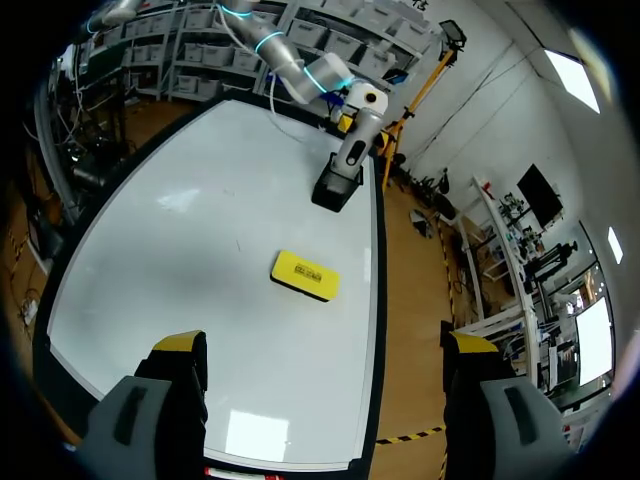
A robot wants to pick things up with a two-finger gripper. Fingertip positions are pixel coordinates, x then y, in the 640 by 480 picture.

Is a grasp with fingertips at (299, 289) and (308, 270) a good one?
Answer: No

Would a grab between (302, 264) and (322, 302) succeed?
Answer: No

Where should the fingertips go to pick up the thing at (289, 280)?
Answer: [[295, 303], [310, 258]]

